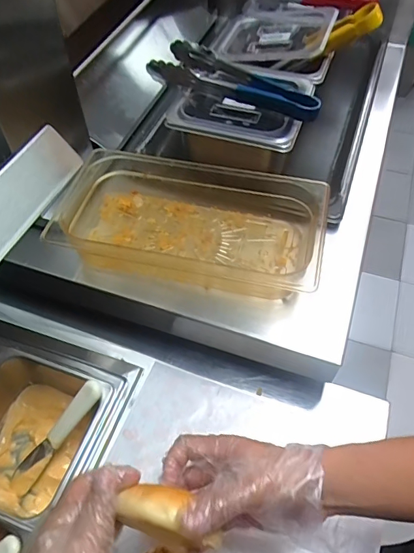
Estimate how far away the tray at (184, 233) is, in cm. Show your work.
Opposite edges: (57, 206), (324, 244)
Actual span ≈ 34.7 cm
Span in pixels = √((324 − 57)² + (244 − 206)²) = 270 px
Focal length ≈ 440 px
Depth = focal length × actual span ÷ span in pixels = 440 × 34.7 ÷ 270 = 56.5 cm
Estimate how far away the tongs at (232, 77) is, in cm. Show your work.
Opposite edges: (149, 62), (320, 109)
Actual span ≈ 24.4 cm
Span in pixels = √((320 − 149)² + (109 − 62)²) = 177 px
Depth = focal length × actual span ÷ span in pixels = 440 × 24.4 ÷ 177 = 60.7 cm
